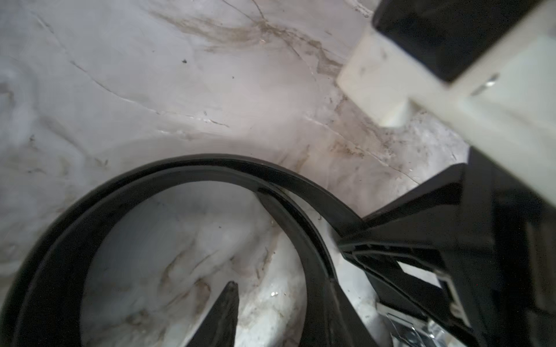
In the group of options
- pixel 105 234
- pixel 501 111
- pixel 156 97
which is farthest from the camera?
pixel 156 97

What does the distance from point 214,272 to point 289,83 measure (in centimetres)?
14.6

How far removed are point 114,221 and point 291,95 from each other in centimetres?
14.5

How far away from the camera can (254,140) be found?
146 mm

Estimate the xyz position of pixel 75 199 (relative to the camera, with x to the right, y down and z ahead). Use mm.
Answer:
(-113, 10, 111)

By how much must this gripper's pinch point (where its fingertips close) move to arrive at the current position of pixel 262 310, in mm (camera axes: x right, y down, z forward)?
(-8, 29, 33)

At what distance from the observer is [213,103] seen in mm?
142

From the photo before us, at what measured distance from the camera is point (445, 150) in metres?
0.201

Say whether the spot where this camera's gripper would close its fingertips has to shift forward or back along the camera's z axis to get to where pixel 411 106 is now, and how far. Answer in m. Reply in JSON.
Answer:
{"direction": "back", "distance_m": 0.037}

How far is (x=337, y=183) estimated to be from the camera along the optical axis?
6.30 inches

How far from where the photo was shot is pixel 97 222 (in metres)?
0.099

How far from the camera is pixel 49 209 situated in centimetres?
10.7

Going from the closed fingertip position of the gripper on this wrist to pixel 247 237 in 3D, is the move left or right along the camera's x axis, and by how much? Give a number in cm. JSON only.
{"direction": "left", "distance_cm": 1.9}

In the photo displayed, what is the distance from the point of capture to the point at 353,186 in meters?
0.164

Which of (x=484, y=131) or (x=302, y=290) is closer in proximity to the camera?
(x=484, y=131)

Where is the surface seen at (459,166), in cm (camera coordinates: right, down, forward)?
(9.1, -0.7, 9.6)

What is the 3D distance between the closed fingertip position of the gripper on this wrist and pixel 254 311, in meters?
0.045

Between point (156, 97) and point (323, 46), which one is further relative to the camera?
point (323, 46)

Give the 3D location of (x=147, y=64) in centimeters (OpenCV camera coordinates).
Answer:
(-8.7, -7.5, 13.4)

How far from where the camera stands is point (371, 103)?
0.063m

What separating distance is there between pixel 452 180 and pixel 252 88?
13.6 centimetres

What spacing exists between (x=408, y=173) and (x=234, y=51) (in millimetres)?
183

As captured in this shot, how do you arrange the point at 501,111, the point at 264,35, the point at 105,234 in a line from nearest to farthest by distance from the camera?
the point at 501,111 < the point at 105,234 < the point at 264,35

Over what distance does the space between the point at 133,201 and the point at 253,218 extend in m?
0.071

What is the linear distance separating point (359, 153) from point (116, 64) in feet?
0.625

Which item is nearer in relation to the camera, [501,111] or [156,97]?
[501,111]

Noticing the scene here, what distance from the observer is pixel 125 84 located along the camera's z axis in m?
0.128
